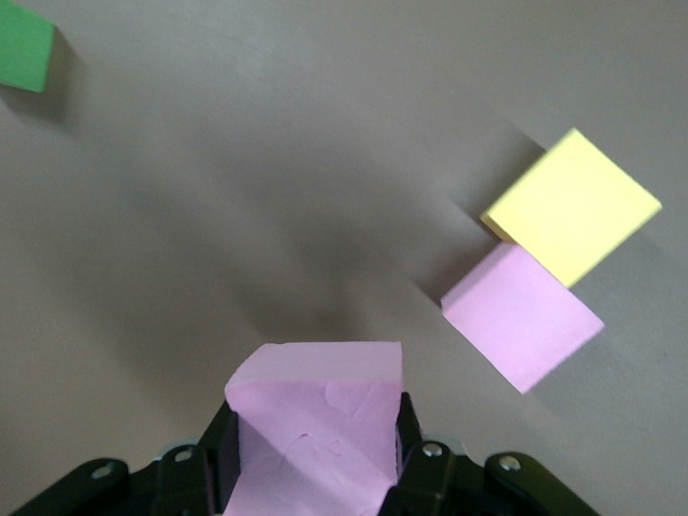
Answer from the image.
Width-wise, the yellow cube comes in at 6.3 centimeters.
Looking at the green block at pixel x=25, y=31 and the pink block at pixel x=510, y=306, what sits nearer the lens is the pink block.
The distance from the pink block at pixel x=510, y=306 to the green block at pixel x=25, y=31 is 42.6 centimeters.
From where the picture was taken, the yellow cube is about 22.4 centimeters away.
